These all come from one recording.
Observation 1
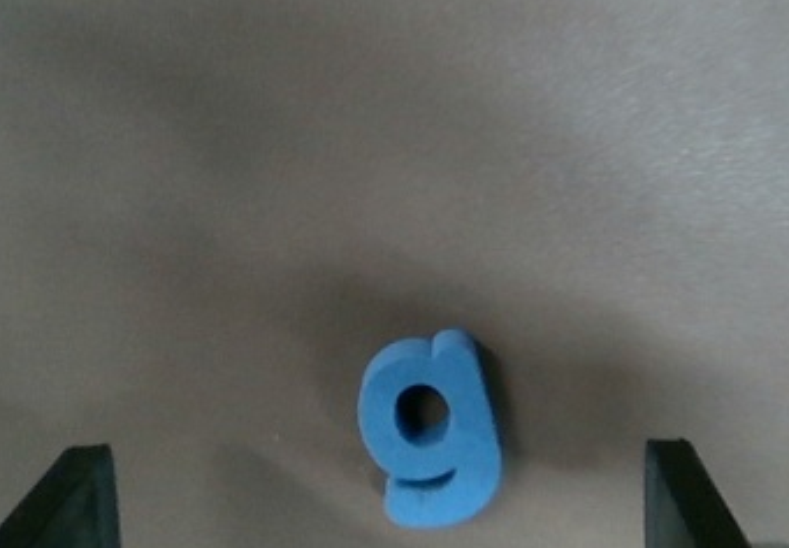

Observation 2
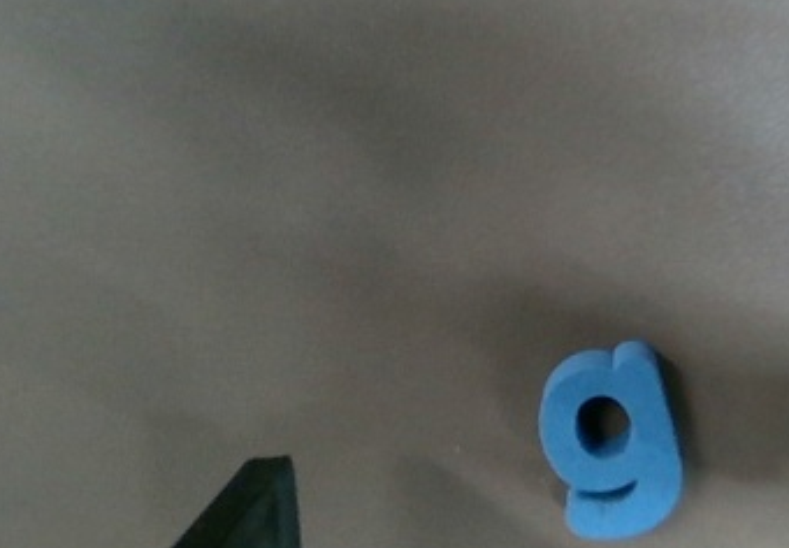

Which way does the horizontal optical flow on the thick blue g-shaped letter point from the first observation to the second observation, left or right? right
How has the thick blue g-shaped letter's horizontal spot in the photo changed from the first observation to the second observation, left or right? right
